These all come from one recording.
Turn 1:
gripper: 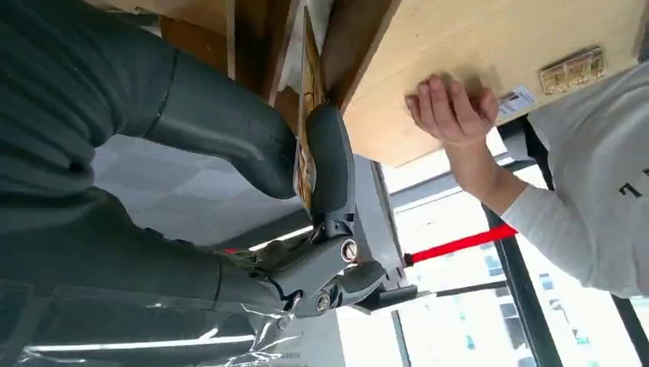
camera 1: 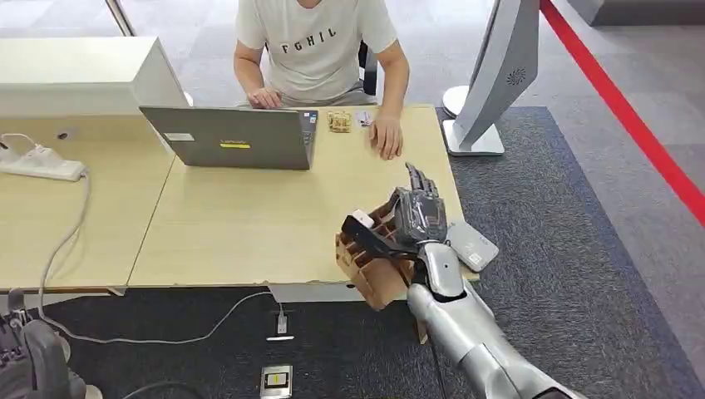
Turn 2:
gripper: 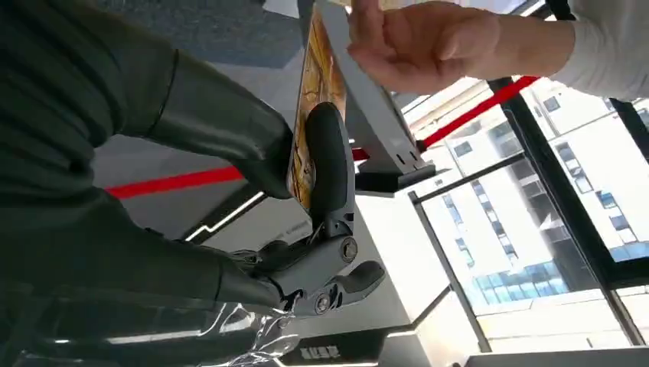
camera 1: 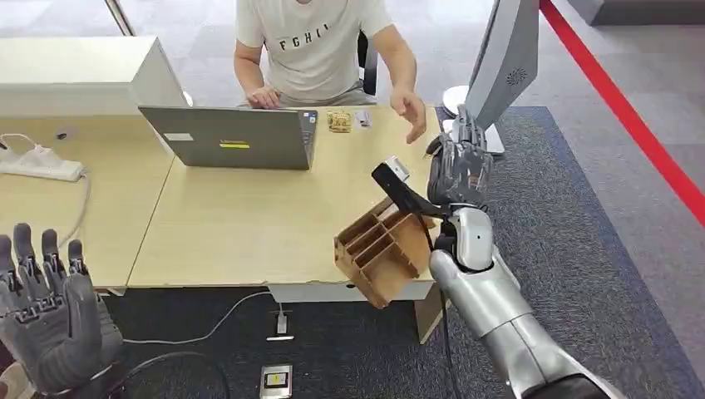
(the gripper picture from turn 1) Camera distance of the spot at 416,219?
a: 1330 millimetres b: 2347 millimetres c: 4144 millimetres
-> c: 4144 millimetres
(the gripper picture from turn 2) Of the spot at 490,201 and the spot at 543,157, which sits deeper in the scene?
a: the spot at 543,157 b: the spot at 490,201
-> b: the spot at 490,201
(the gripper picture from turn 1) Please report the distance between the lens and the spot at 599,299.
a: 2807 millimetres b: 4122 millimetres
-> a: 2807 millimetres
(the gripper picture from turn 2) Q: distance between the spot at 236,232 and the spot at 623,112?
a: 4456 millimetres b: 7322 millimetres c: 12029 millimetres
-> a: 4456 millimetres
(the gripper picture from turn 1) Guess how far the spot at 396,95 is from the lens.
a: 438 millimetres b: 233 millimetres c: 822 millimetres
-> a: 438 millimetres
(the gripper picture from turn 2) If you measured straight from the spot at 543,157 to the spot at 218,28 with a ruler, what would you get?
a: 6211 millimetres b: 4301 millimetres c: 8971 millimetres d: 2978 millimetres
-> d: 2978 millimetres
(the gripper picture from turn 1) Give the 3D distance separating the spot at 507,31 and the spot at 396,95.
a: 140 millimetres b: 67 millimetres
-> a: 140 millimetres
